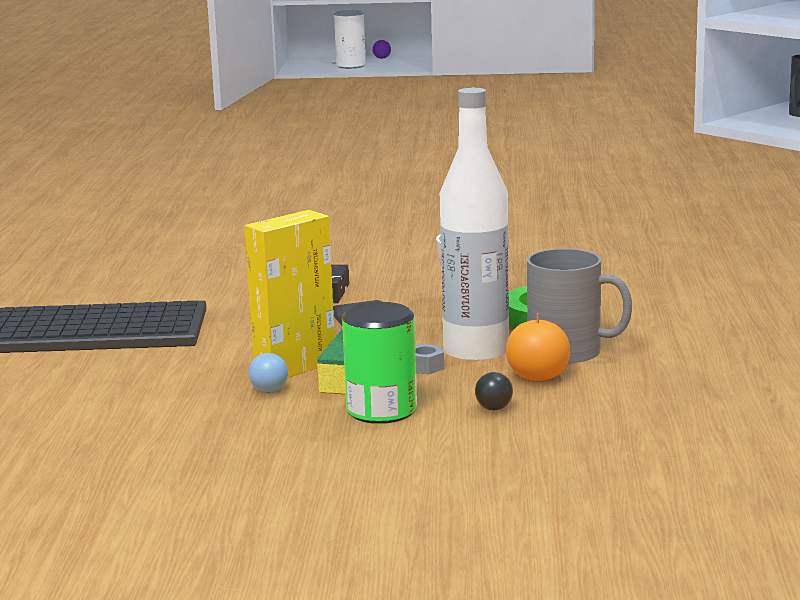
Q: What's the distance from my viewpoint to the mug at <573, 298>?
A: 1.73 m.
Q: How far away from the viewer does the ball at <493, 391> sit?
A: 1.61 m.
Q: What's the camera's distance to pixel <293, 318>?
A: 1.72 m.
Q: Judging from the image, how far is the ball at <493, 391> from the bottle at <474, 242>?
A: 0.20 m.
Q: Depth to the keyboard at <100, 326>, please.
A: 1.87 m.
Q: Of the bottle at <474, 242> and pixel <627, 79>, is the latter farther from the camera?
A: Yes.
Q: Depth reading at pixel <378, 49>?
A: 3.56 m.
